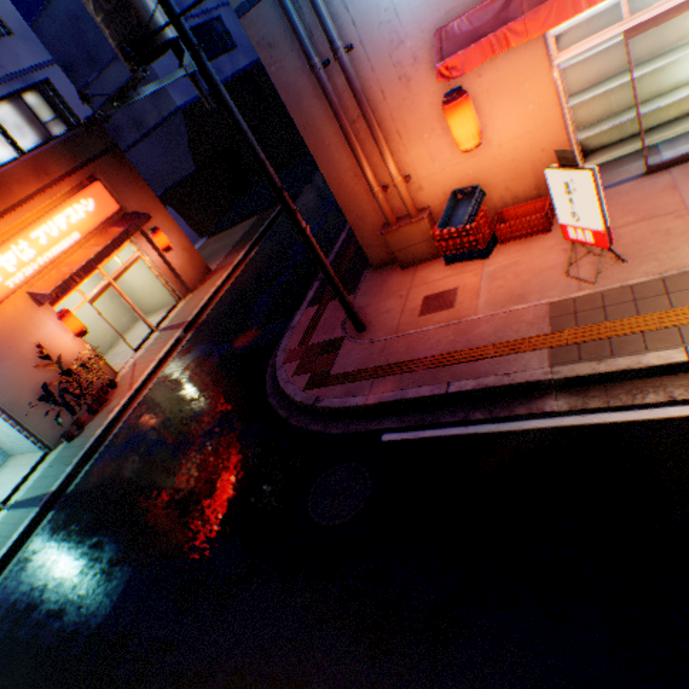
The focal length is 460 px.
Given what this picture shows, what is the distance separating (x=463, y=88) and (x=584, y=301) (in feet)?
14.0

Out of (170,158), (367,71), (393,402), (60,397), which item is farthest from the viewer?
(170,158)

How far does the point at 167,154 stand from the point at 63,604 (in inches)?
809

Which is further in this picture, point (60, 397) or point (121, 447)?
point (60, 397)

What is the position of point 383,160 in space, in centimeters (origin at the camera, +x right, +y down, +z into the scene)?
(71, -356, 909)

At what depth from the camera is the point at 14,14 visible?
46.2 ft

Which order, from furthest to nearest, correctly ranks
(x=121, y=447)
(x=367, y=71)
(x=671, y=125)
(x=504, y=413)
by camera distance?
1. (x=121, y=447)
2. (x=671, y=125)
3. (x=367, y=71)
4. (x=504, y=413)

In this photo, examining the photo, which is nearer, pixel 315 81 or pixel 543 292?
pixel 543 292

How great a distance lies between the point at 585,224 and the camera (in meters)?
6.84

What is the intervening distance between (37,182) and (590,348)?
15562 mm

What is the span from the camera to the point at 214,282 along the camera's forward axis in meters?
17.7

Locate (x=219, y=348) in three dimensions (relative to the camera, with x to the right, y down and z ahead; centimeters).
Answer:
(-365, 12, 1290)

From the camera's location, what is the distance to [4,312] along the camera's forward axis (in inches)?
482

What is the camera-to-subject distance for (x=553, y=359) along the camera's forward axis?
636 cm

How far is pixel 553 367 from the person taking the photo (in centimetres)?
624

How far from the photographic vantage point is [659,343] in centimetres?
578

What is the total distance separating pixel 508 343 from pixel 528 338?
0.91ft

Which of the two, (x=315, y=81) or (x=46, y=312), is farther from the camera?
(x=46, y=312)

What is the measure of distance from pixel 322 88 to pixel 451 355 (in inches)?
212

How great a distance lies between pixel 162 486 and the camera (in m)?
8.87

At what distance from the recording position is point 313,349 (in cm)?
969

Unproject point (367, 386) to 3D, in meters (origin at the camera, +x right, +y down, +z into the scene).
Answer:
(0.36, 0.73, 7.82)

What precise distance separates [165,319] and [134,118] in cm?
1107
